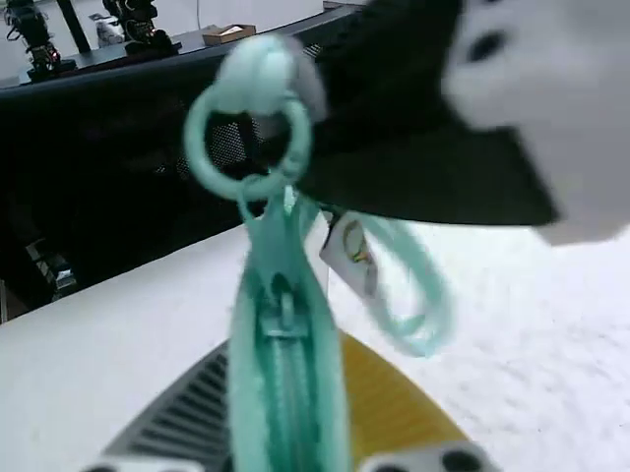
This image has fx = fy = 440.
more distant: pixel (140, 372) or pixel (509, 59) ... Pixel (140, 372)
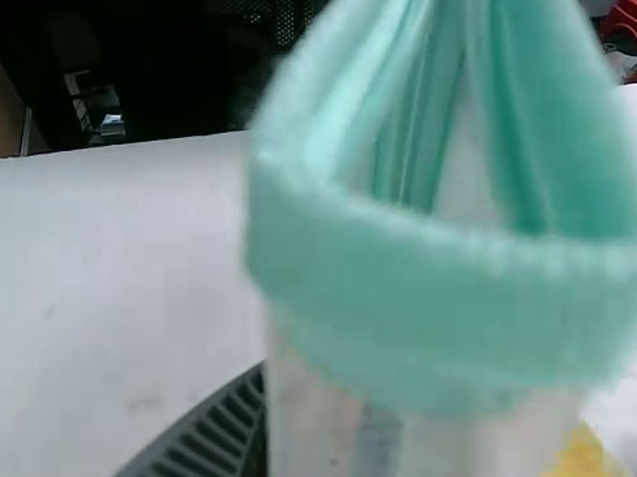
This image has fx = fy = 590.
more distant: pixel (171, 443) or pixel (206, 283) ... Pixel (206, 283)
